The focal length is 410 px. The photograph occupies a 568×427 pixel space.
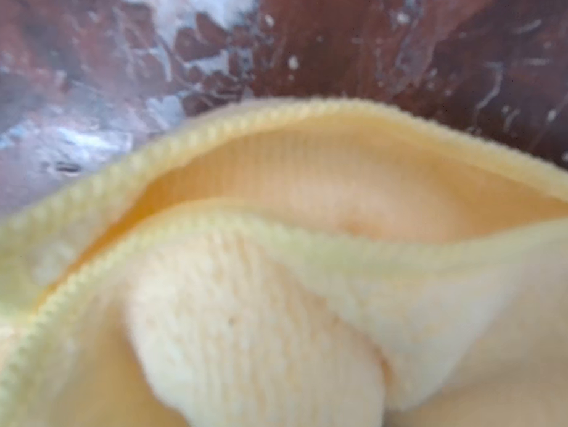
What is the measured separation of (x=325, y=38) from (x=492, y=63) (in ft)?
0.098

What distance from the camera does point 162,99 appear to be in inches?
3.07

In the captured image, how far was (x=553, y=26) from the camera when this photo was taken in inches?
2.55

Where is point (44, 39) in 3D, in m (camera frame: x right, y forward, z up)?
(-0.043, 0.075, 0.029)

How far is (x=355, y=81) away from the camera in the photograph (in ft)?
0.239

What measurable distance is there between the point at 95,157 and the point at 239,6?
4.1 cm

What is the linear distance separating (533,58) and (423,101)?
0.066ft

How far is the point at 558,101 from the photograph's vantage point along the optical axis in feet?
0.233

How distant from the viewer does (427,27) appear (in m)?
0.067

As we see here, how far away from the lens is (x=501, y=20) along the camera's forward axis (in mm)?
65

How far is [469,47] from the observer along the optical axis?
0.068 m

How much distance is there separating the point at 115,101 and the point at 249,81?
26 millimetres

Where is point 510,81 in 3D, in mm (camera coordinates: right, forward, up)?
(41, 70, 22)

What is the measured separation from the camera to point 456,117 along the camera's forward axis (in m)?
0.074
